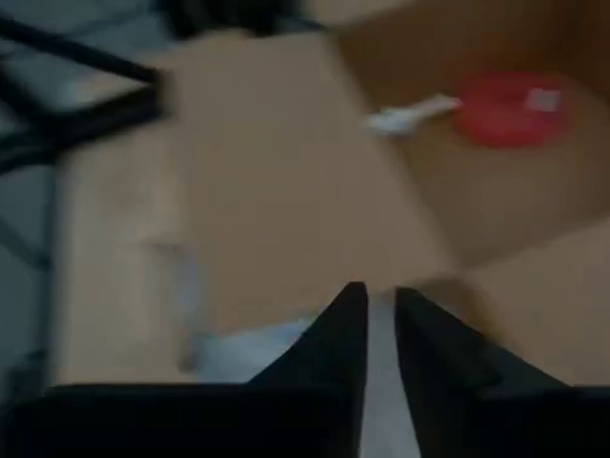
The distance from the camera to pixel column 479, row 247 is 426 millimetres.
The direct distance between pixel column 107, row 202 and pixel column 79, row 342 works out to 202 millimetres.
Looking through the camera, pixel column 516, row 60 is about 538 millimetres away.
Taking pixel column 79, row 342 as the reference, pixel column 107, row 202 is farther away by 115 millimetres.
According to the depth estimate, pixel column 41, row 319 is 519 millimetres from the camera.
